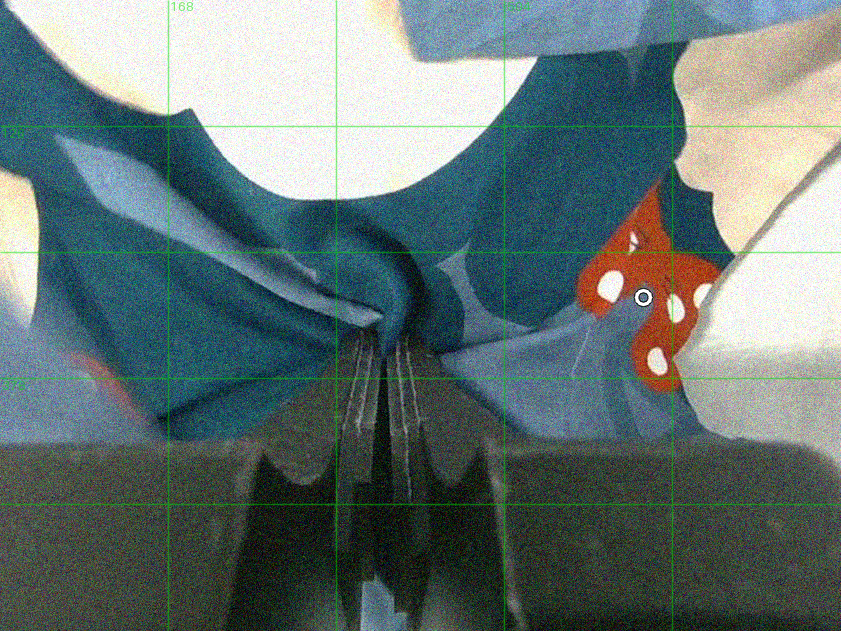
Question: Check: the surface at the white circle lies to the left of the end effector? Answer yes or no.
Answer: No

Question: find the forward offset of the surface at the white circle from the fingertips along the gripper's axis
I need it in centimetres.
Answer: 2.3 centimetres

